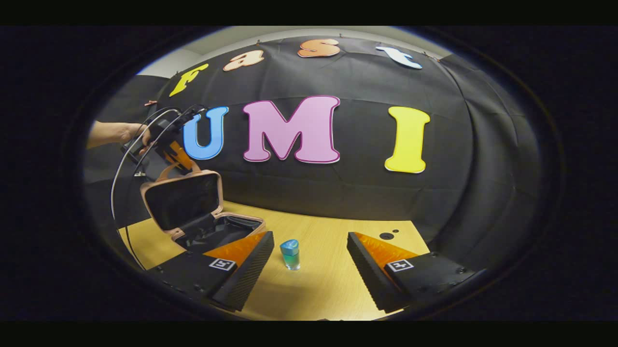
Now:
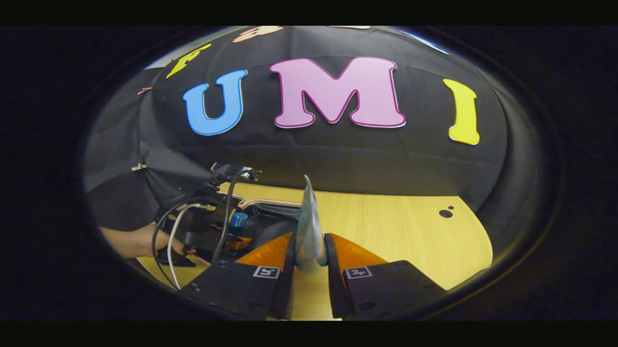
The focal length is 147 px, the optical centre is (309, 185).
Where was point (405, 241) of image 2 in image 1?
[334, 256]
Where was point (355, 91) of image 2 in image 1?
[300, 133]
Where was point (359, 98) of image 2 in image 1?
[302, 139]
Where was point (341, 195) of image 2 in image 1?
[294, 216]
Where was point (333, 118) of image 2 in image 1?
[282, 156]
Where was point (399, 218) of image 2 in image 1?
[337, 237]
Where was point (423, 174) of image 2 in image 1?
[370, 200]
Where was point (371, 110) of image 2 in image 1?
[310, 149]
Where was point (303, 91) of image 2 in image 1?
[263, 133]
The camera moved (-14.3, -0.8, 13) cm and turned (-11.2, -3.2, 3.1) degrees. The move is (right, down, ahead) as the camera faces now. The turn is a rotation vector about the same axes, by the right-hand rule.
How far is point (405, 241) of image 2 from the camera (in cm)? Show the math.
In image 1: (334, 256)
Lens distortion: too large to triangulate
Depth by eye ≈ 28.6 cm
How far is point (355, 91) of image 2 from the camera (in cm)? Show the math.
In image 1: (300, 133)
Lens distortion: too large to triangulate
Depth by eye ≈ 29.4 cm
